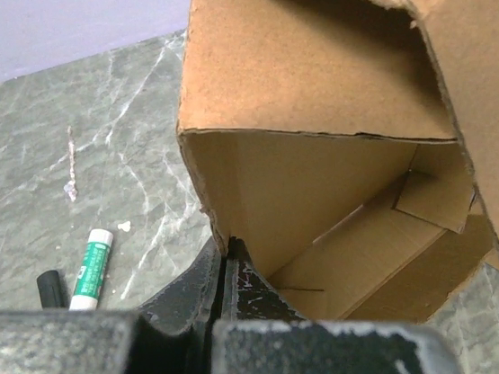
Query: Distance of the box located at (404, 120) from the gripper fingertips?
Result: Around 9.0 centimeters
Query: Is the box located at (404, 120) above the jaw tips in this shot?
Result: Yes
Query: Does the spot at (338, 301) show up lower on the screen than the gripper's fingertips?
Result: Yes
